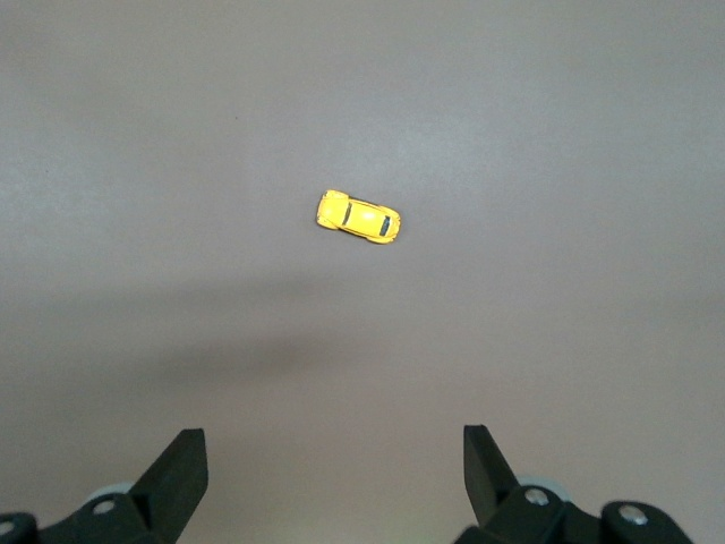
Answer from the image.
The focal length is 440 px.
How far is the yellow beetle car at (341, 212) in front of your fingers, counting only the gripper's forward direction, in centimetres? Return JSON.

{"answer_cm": 38.9}

